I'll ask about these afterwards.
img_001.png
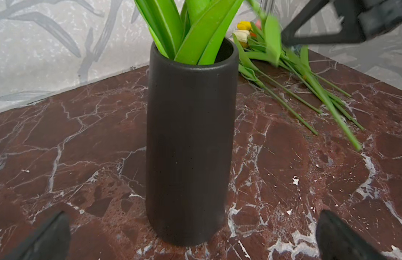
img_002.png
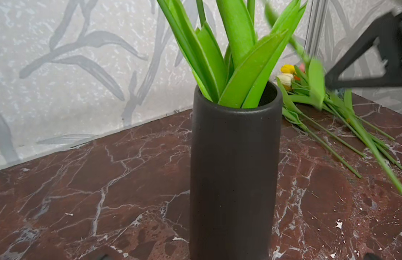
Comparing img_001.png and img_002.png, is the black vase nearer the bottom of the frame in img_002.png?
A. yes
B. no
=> A. yes
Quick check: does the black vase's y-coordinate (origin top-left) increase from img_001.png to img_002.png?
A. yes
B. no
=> A. yes
